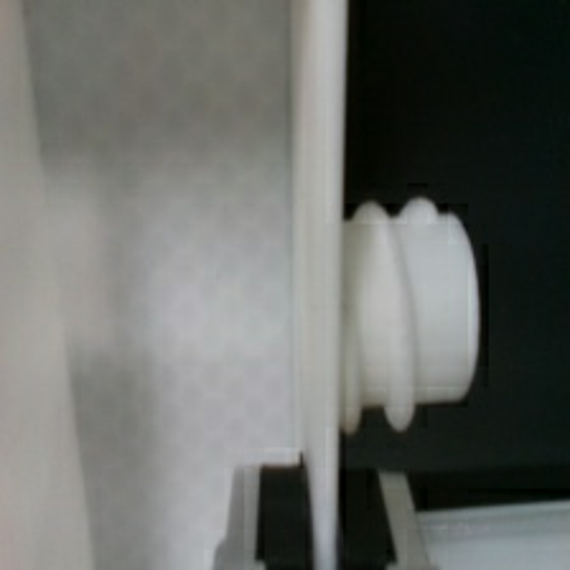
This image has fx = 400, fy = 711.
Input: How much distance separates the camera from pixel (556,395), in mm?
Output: 128
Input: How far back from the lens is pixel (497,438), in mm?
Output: 130
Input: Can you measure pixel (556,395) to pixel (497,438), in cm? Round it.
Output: 2
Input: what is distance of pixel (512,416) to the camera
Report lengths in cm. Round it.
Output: 13
